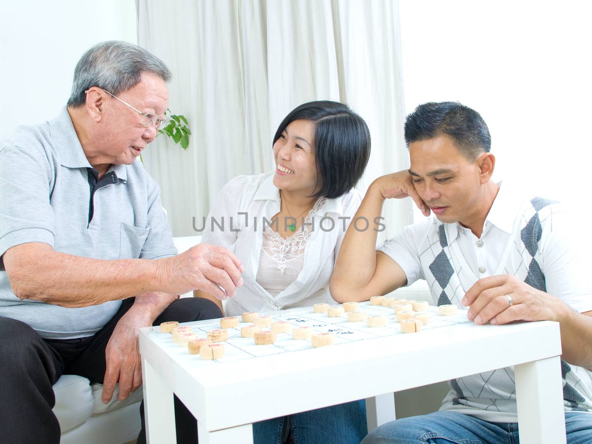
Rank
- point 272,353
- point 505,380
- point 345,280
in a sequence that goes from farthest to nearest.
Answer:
point 345,280, point 505,380, point 272,353

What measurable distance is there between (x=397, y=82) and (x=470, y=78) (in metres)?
0.37

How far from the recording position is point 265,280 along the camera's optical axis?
171 cm

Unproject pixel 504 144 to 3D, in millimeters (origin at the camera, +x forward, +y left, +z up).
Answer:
(2185, -882, 329)

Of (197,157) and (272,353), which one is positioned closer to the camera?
(272,353)

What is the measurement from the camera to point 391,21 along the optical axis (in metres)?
2.56

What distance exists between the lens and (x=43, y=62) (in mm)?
3431

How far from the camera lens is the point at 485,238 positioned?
1.34 m

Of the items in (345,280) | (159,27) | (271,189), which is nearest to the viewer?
(345,280)

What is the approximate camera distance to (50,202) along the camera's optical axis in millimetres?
1307

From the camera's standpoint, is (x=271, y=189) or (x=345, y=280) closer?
(x=345, y=280)

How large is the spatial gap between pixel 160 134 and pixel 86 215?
8.64 feet

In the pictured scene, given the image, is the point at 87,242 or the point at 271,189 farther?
the point at 271,189

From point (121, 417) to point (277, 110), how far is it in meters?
2.12

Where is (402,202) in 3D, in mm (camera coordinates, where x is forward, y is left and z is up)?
(2546, -528, 98)

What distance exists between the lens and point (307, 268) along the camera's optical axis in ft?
5.43

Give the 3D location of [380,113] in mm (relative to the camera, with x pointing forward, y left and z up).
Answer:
(2613, -427, 550)

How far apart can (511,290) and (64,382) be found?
3.47ft

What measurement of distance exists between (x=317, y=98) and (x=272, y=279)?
1529mm

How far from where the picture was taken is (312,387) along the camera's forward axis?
26.6 inches

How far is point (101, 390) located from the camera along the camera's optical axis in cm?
134

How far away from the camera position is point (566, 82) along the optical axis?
2.02 metres

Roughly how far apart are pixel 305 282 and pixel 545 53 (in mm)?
1366
